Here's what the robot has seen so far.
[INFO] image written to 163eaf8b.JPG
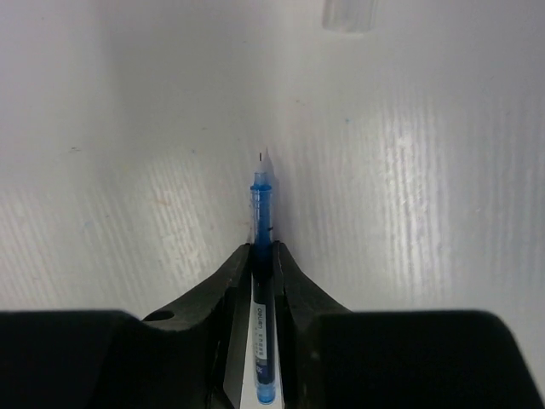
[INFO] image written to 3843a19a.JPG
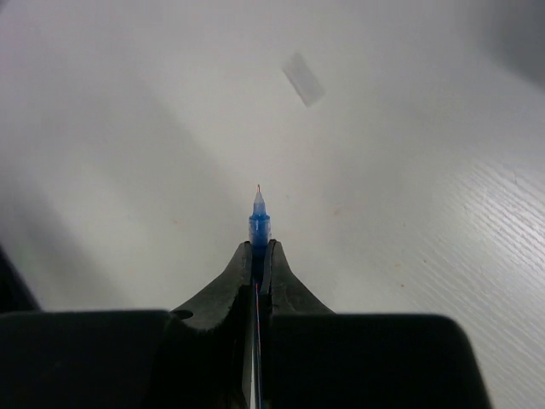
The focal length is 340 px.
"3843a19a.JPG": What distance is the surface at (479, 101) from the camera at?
Approx. 21.2 cm.
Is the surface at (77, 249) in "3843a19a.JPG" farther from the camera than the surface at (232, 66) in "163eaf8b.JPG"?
Yes.
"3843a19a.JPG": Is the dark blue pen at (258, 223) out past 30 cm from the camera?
No.
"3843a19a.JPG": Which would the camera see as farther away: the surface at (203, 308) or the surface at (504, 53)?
The surface at (504, 53).
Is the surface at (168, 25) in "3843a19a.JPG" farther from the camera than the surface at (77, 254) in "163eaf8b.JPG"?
Yes.
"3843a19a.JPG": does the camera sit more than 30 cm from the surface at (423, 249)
No.
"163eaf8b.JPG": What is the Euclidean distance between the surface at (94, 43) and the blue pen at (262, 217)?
Approx. 9.6 cm.
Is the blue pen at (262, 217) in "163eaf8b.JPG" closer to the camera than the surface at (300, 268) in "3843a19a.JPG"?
Yes.
